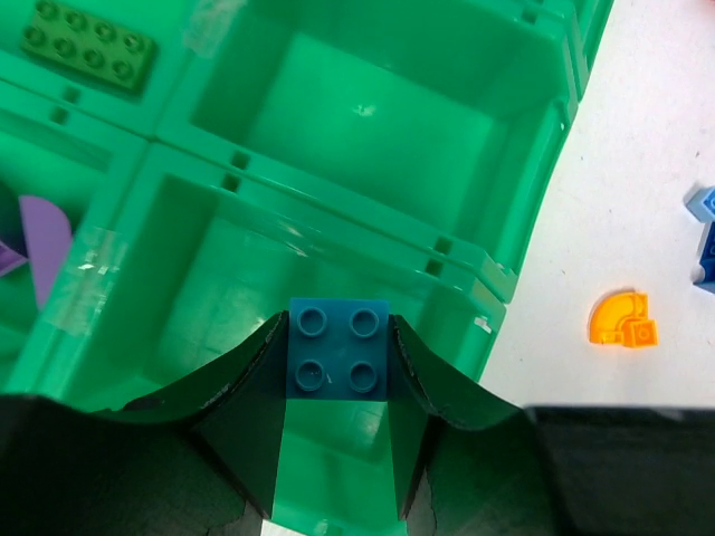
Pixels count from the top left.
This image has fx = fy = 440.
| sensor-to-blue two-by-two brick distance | 13.4 centimeters. |
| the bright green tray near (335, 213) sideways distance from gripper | Left by 0.3 centimeters. |
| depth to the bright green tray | 17.7 centimeters. |
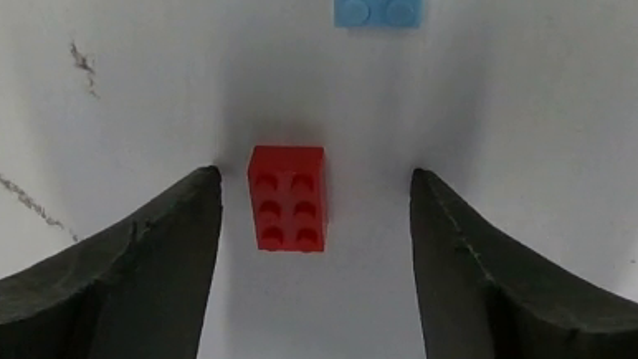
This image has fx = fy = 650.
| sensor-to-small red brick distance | 14.5 centimeters. |
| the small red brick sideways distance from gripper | Left by 0.5 centimeters. |
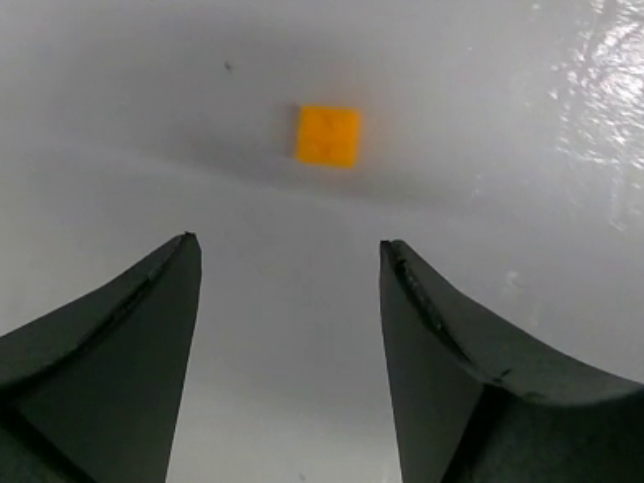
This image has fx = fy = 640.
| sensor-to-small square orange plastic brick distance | 17.6 centimeters. |
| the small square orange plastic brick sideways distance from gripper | Right by 1.0 centimeters. |
